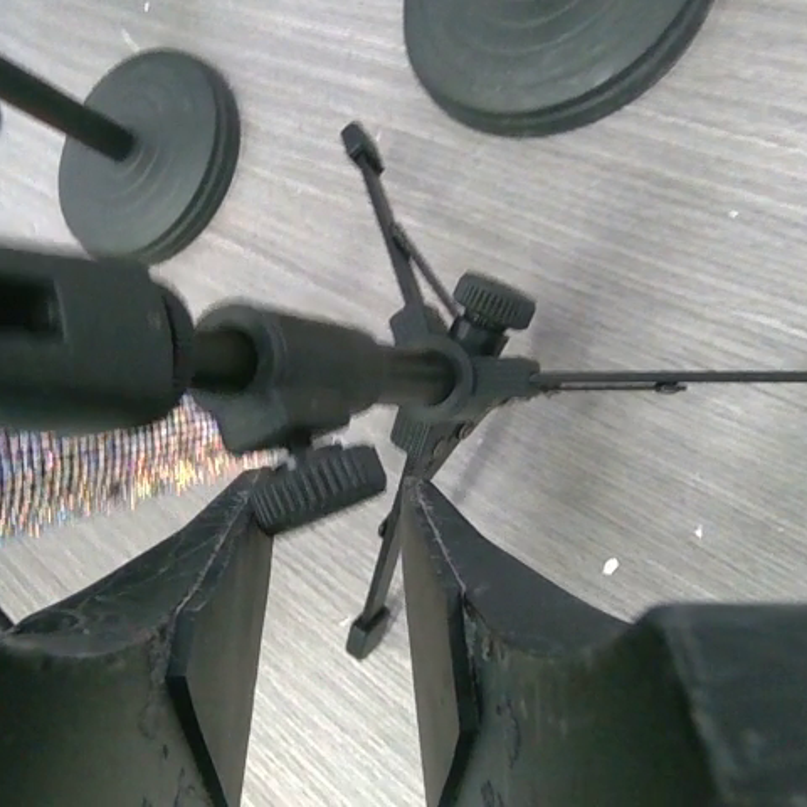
> to reach the stand near 528,68 do the jaws go right?
Yes
> Distance of the stand near 528,68 from the lens?
The depth is 25.3cm.
